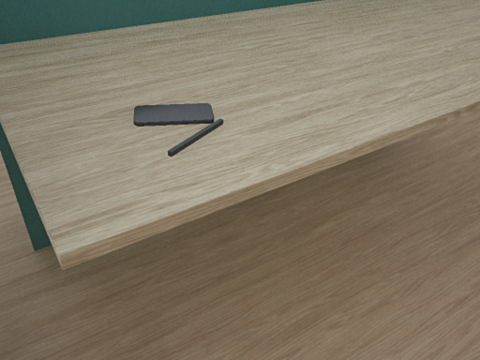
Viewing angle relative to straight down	53 degrees
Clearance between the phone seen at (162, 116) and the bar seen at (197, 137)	0.9 centimeters
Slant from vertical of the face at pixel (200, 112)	90 degrees
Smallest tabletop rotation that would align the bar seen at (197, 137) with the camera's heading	33 degrees
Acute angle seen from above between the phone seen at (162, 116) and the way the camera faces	78 degrees
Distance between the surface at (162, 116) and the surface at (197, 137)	9.7 centimeters
